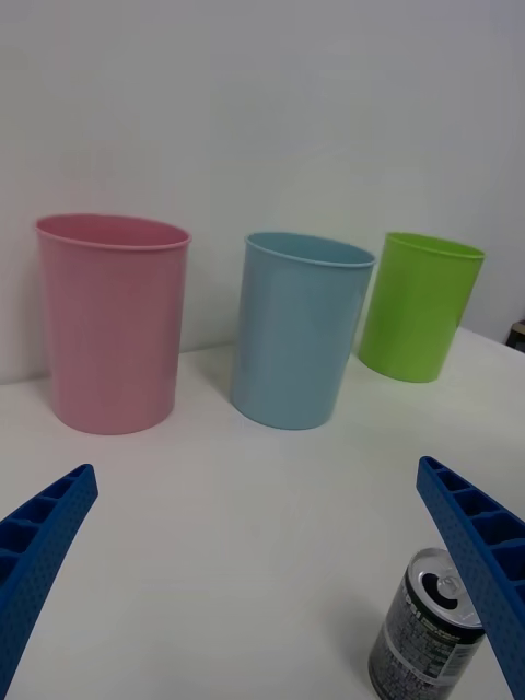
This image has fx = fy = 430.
So how far away from us is the spot at pixel (141, 159) in this picture? Measure in cm. Round it.
56
Quick one: depth of the spot at pixel (103, 333)? Measure in cm. Round it.
45
At what distance from the camera does the spot at pixel (503, 454) appear? Measure in cm. Round it.
57
the depth at the spot at pixel (152, 455)? Measure in cm. Round it.
48
